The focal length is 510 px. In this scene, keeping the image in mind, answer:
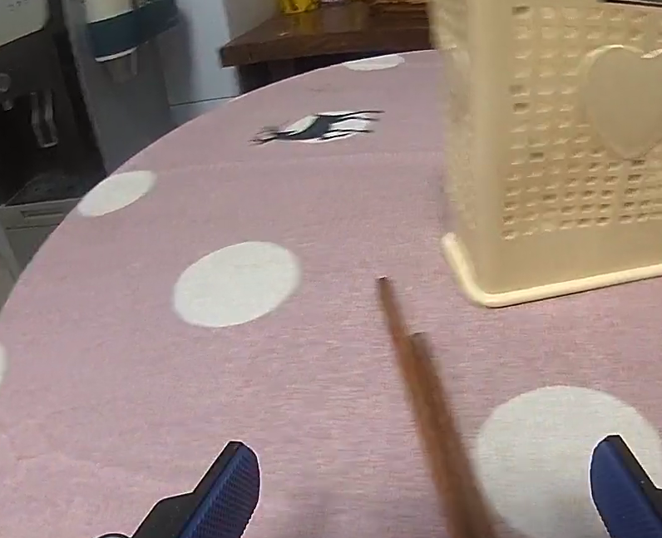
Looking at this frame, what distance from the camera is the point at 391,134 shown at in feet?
1.299

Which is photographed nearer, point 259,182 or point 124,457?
point 124,457

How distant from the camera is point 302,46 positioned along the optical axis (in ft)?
2.648

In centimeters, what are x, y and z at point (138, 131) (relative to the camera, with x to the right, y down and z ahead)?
(-37.6, -26.3, 91.0)

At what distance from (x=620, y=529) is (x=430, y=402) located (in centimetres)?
10.6

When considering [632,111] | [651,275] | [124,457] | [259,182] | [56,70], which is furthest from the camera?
[56,70]

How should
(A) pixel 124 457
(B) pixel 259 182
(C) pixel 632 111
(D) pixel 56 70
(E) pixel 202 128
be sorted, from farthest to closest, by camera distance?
(D) pixel 56 70 → (E) pixel 202 128 → (B) pixel 259 182 → (A) pixel 124 457 → (C) pixel 632 111

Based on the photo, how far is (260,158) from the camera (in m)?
0.396

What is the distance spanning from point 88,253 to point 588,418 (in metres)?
0.321

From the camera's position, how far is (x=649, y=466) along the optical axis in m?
0.146

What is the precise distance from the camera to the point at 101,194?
40.6 cm

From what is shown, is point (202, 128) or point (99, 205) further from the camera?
point (202, 128)

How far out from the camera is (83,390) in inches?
8.96

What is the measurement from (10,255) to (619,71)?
1.128 meters

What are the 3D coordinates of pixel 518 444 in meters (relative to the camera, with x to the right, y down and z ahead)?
(0.066, 0.063, 0.167)

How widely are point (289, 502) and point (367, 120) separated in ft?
1.112

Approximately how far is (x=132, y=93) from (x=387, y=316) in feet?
2.731

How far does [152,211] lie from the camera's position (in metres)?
0.360

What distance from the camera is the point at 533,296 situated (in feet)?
0.724

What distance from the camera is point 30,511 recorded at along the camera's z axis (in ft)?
0.574

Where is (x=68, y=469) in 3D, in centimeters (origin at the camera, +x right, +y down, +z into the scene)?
(-11.9, 8.3, 19.1)

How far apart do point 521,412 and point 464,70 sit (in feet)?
0.428

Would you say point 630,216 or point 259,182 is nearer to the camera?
point 630,216
